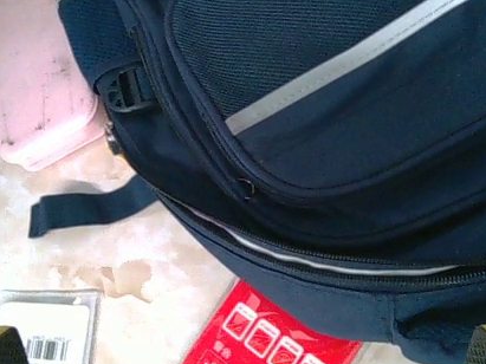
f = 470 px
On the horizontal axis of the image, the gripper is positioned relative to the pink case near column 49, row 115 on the right.
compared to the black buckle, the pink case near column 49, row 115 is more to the left in this shot.
